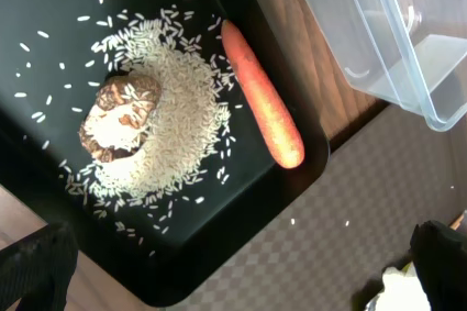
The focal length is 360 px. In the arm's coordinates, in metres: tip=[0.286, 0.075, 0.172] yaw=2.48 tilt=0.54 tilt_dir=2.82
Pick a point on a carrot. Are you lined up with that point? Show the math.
Carrot: pixel (274, 120)
Going straight down, the gripper lands at: (123, 103)
Gap right in the picture ≈ 0.115 m
Gap up in the picture ≈ -0.027 m
Picture right, in the arm's axes = (cos(yaw), sin(yaw)) = (cos(2.48), sin(2.48)) = (-0.789, 0.614)
Picture up, in the arm's axes = (-sin(yaw), cos(yaw)) = (-0.614, -0.789)
Move = gap right * picture right + gap up * picture up = 0.115 * (-0.789, 0.614) + (-0.027) * (-0.614, -0.789) = (-0.074, 0.092) m
New position = tip + move = (0.286, 0.075) + (-0.074, 0.092) = (0.212, 0.167) m
Length of the move = sqrt((-0.074)^2 + 0.092^2) = 0.118 m
Lined up (within 0.02 m)? 0.118 >= 0.02, so no
